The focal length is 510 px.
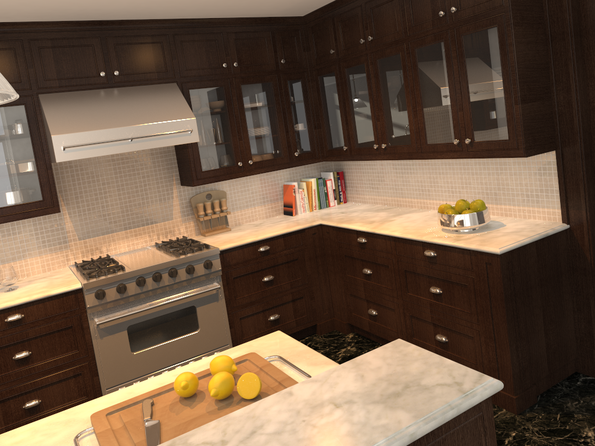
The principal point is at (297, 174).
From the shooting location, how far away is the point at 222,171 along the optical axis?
401cm

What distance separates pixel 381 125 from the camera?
3759 mm

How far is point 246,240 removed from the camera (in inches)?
149

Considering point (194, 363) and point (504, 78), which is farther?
point (504, 78)

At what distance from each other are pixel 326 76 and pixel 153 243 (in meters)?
1.94

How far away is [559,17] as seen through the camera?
2797 millimetres

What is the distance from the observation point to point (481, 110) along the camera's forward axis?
2.99 metres

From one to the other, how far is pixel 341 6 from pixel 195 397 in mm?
3147

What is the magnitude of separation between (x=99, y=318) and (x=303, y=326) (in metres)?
1.55

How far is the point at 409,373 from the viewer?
3.86 ft

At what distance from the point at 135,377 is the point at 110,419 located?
6.68 ft

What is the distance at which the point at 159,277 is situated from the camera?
3364 mm

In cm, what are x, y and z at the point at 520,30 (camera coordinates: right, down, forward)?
(120, -77, 276)

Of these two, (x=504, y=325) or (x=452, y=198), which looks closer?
(x=504, y=325)

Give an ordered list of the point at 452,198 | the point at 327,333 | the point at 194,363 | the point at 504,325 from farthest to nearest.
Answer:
the point at 327,333, the point at 452,198, the point at 504,325, the point at 194,363

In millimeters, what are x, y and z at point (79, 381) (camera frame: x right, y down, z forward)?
(-1366, 1302, 3220)

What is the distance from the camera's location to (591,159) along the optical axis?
2859 mm

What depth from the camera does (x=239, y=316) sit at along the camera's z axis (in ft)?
12.4

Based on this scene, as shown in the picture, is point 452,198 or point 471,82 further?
point 452,198

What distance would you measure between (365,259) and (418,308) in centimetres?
55

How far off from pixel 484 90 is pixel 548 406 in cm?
177

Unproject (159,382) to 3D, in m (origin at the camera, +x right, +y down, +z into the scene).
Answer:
(-0.46, 0.69, 1.71)

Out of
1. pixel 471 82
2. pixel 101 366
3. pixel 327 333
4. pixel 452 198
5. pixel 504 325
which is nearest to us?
pixel 504 325
